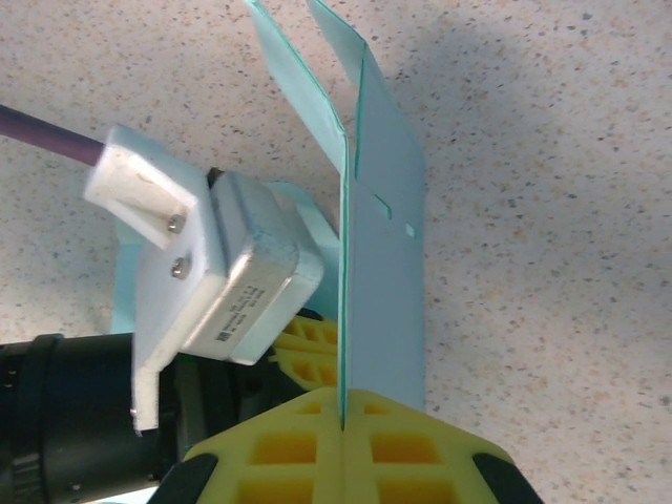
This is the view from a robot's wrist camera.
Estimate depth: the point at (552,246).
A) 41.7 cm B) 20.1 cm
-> B
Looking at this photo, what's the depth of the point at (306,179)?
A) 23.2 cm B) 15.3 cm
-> A
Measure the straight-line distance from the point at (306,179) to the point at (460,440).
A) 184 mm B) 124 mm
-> A
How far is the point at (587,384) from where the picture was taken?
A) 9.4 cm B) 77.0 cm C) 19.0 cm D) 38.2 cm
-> C
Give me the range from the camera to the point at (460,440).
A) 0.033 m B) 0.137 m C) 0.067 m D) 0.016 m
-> C
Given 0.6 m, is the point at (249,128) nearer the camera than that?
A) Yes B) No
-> A
